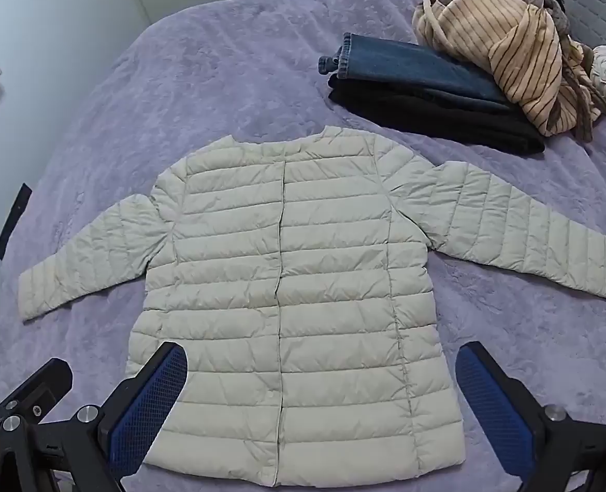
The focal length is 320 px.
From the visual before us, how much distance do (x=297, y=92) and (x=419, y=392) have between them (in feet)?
2.031

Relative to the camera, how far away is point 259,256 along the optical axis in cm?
42.8

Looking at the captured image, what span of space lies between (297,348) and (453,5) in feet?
2.290

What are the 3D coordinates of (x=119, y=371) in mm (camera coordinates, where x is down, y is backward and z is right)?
(179, -381, -269)

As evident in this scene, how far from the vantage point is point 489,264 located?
37.6cm

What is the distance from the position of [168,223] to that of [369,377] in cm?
37.8

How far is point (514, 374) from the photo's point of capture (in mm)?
304

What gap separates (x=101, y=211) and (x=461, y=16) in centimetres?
83.6

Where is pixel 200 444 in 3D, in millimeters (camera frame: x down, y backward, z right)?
(215, -284, -115)

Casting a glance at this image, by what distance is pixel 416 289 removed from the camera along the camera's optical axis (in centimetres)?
36.6

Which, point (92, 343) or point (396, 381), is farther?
point (92, 343)

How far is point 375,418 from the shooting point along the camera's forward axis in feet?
0.960

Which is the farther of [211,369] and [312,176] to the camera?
[312,176]

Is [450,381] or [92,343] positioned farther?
[92,343]

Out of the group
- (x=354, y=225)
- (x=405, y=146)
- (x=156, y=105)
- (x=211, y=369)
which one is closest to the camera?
(x=211, y=369)

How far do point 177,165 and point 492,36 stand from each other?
0.655m

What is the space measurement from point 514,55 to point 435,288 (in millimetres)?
477

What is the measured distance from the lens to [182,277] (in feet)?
1.397

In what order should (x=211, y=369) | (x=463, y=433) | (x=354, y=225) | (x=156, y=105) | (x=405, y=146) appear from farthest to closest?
(x=156, y=105)
(x=405, y=146)
(x=354, y=225)
(x=211, y=369)
(x=463, y=433)

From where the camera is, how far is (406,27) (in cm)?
69.8

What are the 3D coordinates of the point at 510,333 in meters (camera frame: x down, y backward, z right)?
(0.112, -0.332, 0.265)

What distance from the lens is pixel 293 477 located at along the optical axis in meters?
0.259

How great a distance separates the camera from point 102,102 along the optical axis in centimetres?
81.7
